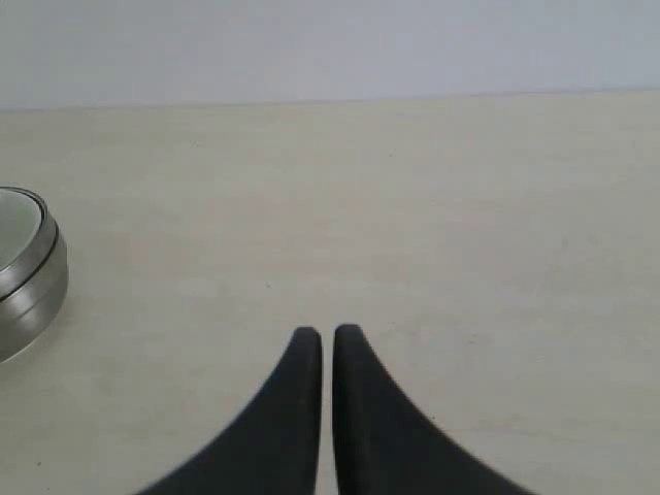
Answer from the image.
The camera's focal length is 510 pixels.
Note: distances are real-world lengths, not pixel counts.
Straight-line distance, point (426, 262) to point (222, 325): 16cm.
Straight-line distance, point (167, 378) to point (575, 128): 49cm.
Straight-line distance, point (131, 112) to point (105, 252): 31cm.
